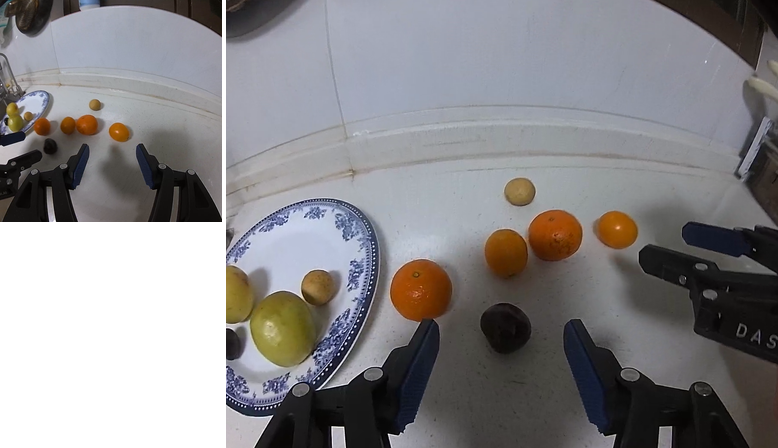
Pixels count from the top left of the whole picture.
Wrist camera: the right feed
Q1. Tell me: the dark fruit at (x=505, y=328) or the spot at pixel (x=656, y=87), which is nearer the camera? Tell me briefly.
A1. Closer: the dark fruit at (x=505, y=328)

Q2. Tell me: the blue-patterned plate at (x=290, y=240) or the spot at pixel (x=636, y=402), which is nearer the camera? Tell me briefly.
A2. Closer: the spot at pixel (x=636, y=402)

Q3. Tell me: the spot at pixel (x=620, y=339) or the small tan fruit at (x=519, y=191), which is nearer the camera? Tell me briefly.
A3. Closer: the spot at pixel (x=620, y=339)

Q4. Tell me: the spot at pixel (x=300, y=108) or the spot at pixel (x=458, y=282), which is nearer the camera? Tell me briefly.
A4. Closer: the spot at pixel (x=458, y=282)

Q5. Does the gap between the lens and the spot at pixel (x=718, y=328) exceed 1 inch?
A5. yep

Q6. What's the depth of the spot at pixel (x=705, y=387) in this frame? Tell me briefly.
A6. 2.1 inches.

